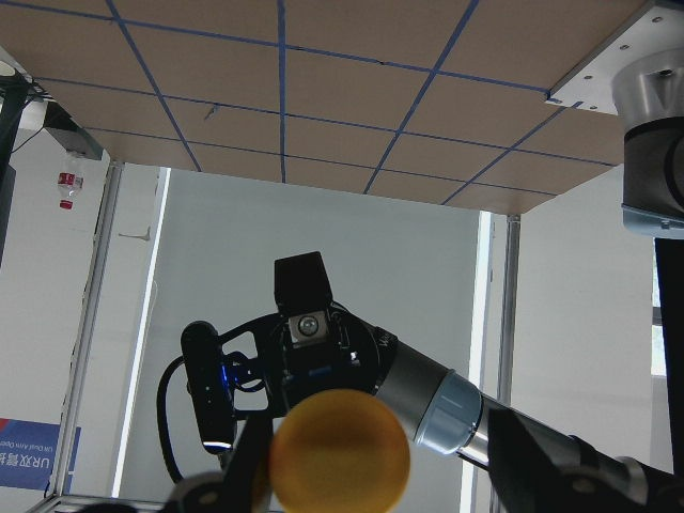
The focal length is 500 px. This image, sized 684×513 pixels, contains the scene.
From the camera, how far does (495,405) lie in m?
0.534

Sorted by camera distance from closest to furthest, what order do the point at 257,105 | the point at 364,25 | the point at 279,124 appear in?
the point at 364,25 < the point at 257,105 < the point at 279,124

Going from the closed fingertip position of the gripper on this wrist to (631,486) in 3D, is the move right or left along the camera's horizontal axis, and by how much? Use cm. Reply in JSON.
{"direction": "right", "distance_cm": 32.1}

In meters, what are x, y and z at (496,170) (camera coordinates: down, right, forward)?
(-0.204, 0.361, 1.179)

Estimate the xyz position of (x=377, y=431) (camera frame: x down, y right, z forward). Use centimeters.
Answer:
(4.9, 0.9, 13.9)

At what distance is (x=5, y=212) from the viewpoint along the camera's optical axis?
1.264 metres

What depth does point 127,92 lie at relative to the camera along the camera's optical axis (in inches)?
37.64

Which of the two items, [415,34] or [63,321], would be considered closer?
[415,34]

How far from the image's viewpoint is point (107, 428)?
2.405 m

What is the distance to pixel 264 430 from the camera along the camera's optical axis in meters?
0.143

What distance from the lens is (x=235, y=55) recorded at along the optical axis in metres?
0.788

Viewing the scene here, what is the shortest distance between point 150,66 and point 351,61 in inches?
13.86

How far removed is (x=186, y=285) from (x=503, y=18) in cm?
215.4

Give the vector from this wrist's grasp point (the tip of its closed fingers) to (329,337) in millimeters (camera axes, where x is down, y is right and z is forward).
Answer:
(-14, -20, 111)

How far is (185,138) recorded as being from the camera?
1173 mm

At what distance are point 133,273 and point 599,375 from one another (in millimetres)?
2477

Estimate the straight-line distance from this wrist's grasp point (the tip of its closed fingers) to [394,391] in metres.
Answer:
0.284

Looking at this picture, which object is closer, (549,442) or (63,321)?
(549,442)

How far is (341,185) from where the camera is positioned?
1.415m

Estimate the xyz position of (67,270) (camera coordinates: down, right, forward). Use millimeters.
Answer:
(71, -1357, 2437)

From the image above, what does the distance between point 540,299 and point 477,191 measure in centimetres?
153.6

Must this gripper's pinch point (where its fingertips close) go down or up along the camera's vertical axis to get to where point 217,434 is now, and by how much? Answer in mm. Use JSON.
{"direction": "down", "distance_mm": 64}

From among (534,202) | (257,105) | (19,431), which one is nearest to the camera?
(257,105)

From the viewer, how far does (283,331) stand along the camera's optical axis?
294 millimetres

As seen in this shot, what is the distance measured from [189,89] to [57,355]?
2001mm

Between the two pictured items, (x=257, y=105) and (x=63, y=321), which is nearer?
(x=257, y=105)

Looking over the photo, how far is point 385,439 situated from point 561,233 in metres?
2.831
